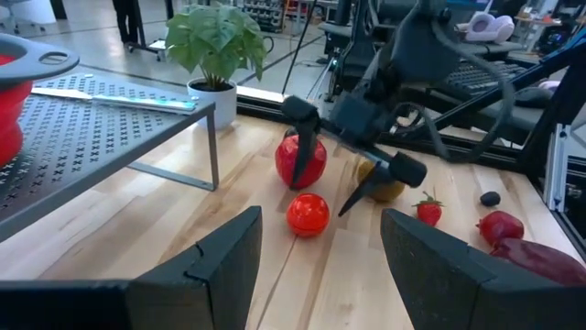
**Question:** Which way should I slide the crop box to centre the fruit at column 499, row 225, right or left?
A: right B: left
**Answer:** A

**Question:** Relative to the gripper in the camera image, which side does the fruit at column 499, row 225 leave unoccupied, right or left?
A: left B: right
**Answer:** A

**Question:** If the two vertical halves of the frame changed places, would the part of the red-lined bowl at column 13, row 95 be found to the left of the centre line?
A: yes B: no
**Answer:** B

